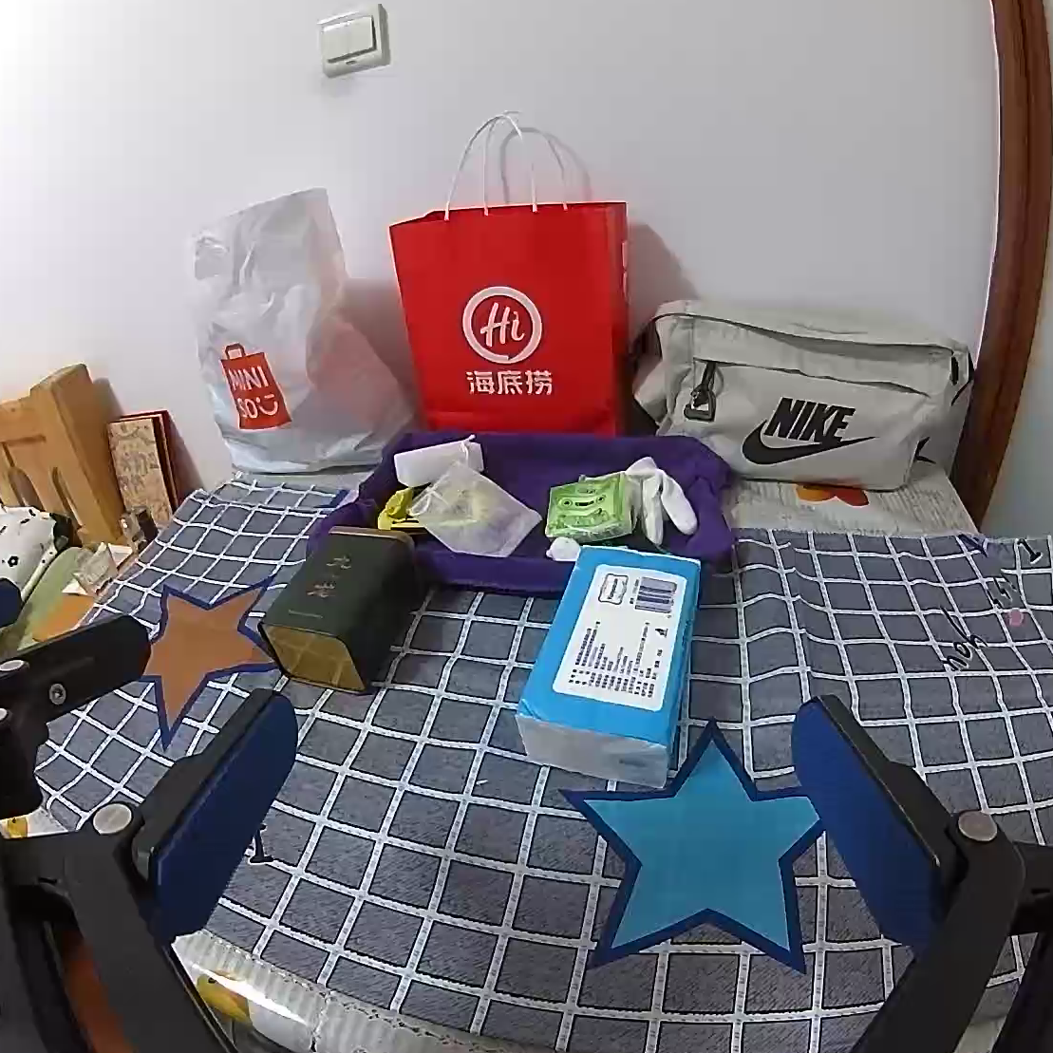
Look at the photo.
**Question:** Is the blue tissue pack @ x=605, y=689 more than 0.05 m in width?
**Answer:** yes

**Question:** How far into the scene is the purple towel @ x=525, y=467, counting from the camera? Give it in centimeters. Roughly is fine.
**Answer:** 63 cm

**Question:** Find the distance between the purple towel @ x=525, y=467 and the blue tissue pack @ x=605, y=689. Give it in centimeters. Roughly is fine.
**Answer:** 34 cm

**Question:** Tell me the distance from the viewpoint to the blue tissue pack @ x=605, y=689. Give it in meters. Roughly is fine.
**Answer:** 0.33 m

